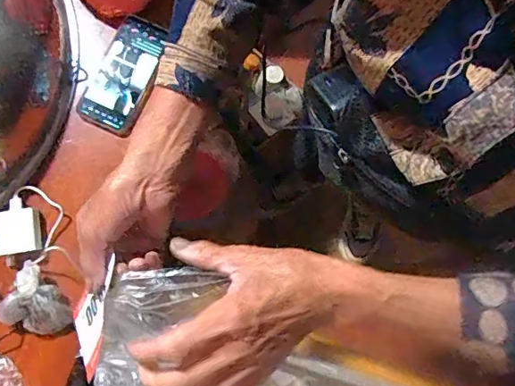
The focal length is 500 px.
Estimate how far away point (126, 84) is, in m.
0.706
